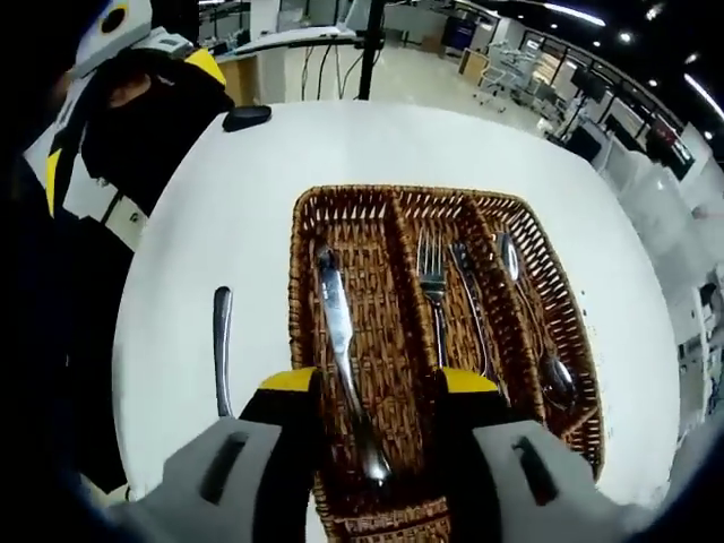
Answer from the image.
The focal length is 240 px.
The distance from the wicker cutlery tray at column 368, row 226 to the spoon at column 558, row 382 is 25.6 cm.
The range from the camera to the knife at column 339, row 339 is 17.5 cm.
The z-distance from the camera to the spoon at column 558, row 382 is 16.2 cm.
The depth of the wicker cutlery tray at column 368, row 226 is 24.2 cm.
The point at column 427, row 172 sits 31.4 cm from the camera.
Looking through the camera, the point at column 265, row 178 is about 27.7 cm away.
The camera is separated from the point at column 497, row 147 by 40.3 cm.
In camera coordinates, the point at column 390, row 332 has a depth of 19.1 cm.
